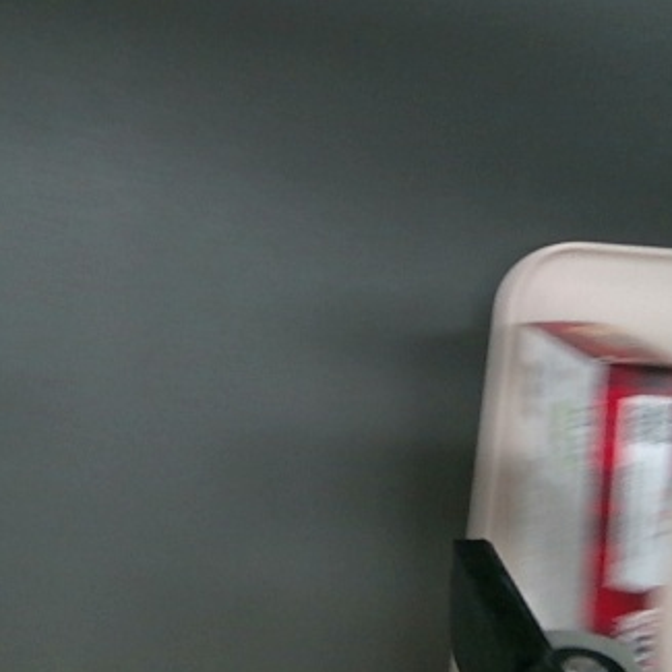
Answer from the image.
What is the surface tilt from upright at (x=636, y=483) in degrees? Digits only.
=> 84
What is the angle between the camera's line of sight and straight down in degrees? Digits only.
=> 10
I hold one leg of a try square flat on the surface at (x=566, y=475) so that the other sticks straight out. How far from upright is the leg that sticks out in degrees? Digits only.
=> 85
